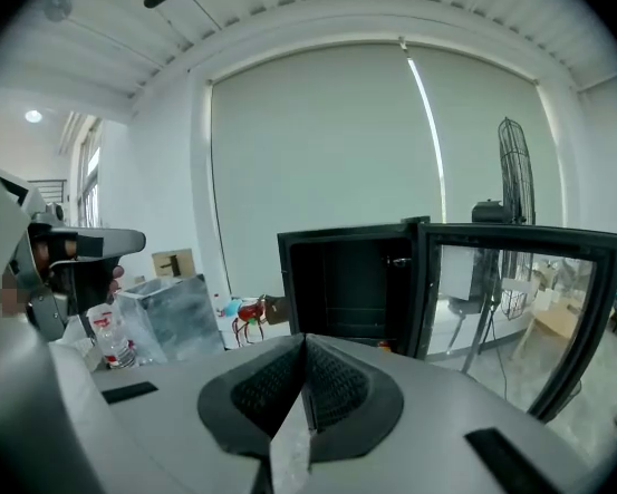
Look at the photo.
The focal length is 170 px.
- please estimate depth for the point at x=366, y=171
No need to be exact.
- 106 centimeters
- I'm wondering how far the point at x=254, y=339 is from the point at x=254, y=123. No need to be exact.
- 170 centimeters
- Need depth of the point at x=349, y=304 from the camera. No need to be exact.
- 75 centimeters
- What's the z-distance of the point at x=173, y=213 from the camera? No need to be exact.
- 115 centimeters
- Let me know whether the point at x=169, y=204 is farther from the camera than 200 centimeters. Answer yes or no.
- no
